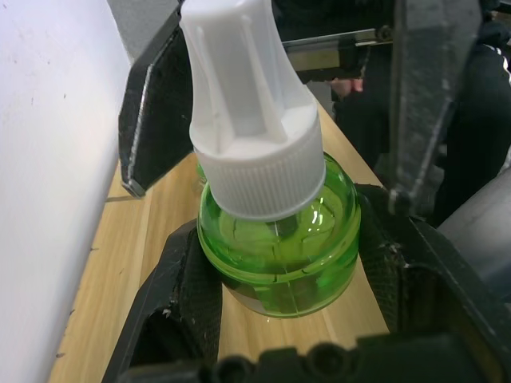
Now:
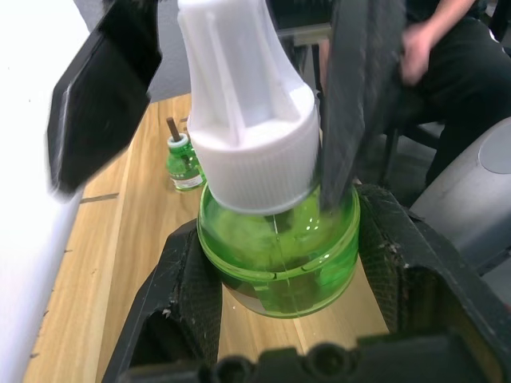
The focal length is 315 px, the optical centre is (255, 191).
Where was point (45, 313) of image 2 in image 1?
[71, 313]
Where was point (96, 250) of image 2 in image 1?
[123, 251]
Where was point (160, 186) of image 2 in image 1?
[188, 189]
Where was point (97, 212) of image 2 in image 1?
[123, 212]
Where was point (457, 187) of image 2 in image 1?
[488, 213]
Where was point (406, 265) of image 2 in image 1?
on the gripper
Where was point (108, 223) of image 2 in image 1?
[135, 223]
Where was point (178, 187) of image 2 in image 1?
hidden
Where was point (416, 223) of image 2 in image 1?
on the gripper
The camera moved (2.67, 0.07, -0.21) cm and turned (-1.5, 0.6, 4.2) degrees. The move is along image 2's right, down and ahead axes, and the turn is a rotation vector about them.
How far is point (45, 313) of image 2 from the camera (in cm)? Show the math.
Match in image 1: (71, 313)
Lens distortion: small
With the camera's turn undone = (71, 313) rotated by (1.5, -0.6, -4.2) degrees = (78, 317)
Disparity in x = 78 - 45 = 33 px
Pixels from centre = 78 - 255 = -177 px
Depth = (focal length * move right - pixels from centre * move ahead) / disparity = (315 * 2.67 - (-177) * (-0.21)) / 33 = (841.05 - 37.17) / 33 = 803.88 / 33 = 24.4 cm
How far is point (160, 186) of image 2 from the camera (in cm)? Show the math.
Match in image 1: (188, 189)
Lens distortion: small
With the camera's turn undone = (188, 189) rotated by (1.5, -0.6, -4.2) degrees = (184, 186)
Disparity in x = 184 - 160 = 24 px
Pixels from centre = 184 - 255 = -71 px
Depth = (focal length * move right - pixels from centre * move ahead) / disparity = (315 * 2.67 - (-71) * (-0.21)) / 24 = (841.05 - 14.91) / 24 = 826.14 / 24 = 34.4 cm
